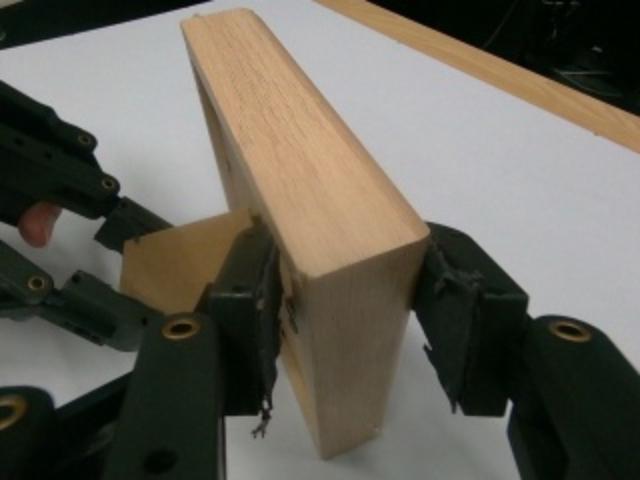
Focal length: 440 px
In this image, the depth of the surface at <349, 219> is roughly 8.2 centimeters.
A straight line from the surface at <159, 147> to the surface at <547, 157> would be 27.2 centimeters long.
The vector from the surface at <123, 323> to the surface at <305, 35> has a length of 37.5 centimeters.
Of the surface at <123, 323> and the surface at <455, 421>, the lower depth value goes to the surface at <123, 323>.
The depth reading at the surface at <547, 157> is 31.1 centimeters.
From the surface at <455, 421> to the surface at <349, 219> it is 13.6 centimeters.
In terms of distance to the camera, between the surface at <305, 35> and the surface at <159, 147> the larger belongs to the surface at <305, 35>.
